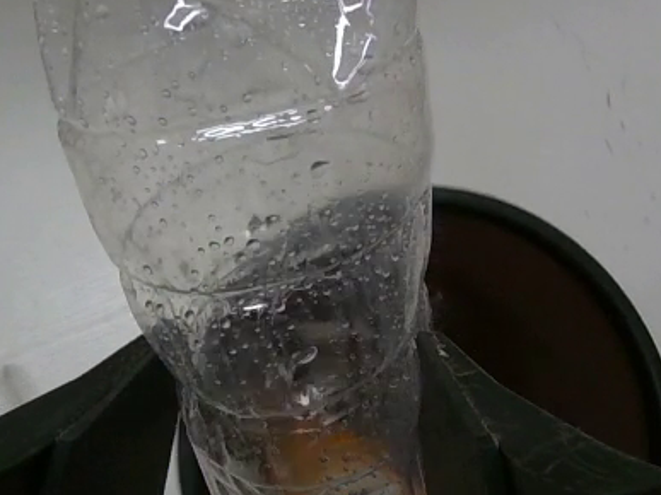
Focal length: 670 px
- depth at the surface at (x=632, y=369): 26.6 centimeters
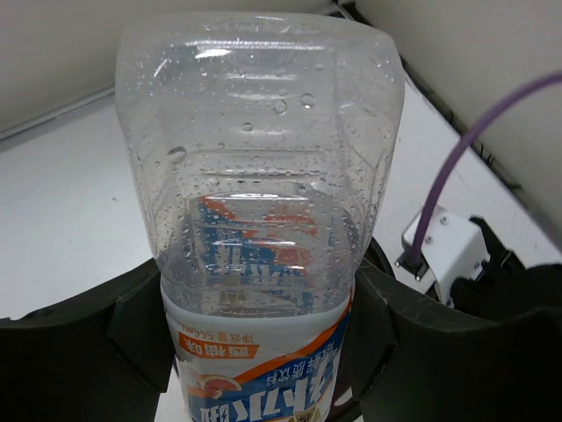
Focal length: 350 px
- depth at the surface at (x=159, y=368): 10.9 centimeters
